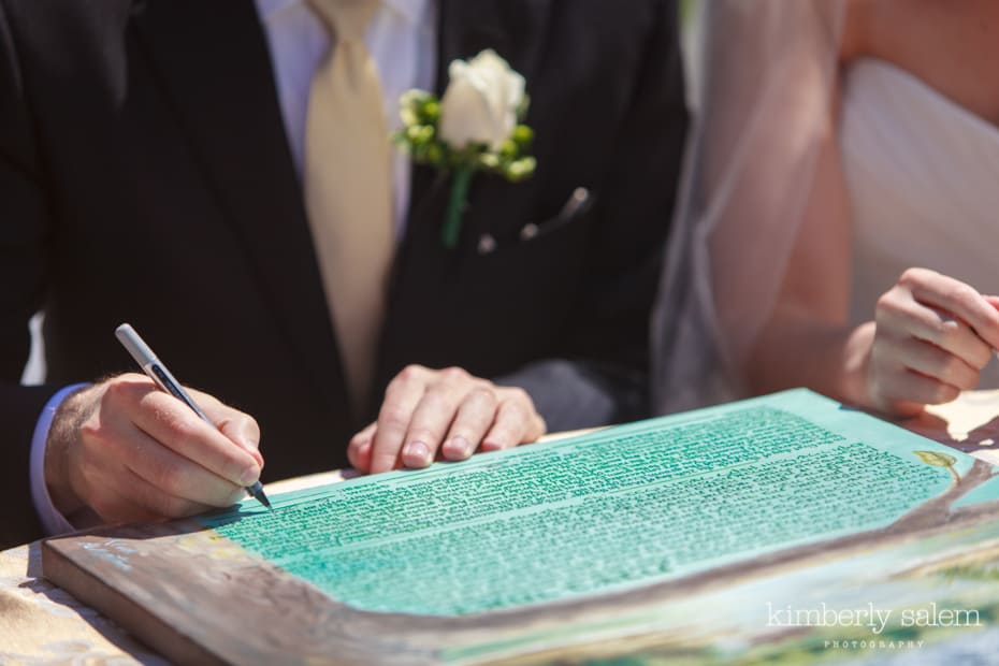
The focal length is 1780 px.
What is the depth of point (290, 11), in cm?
116.8
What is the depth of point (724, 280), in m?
1.33
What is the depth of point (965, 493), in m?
0.80
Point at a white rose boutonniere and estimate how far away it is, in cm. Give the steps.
Location: (468, 129)
Opposite edges: (445, 245), (492, 52)
Size in the image = sqrt((492 - 445)^2 + (245 - 52)^2) = 199 px
True size ≈ 13.3 cm
Distance = focal length * true size / size in the image = 1780 * 13.3 / 199 = 119.0 cm
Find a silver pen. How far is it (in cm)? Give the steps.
Location: (171, 386)
Opposite edges: (119, 328), (270, 506)
Size in the image = sqrt((270 - 119)^2 + (506 - 328)^2) = 233 px
True size ≈ 10.8 cm
Distance = focal length * true size / size in the image = 1780 * 10.8 / 233 = 82.5 cm
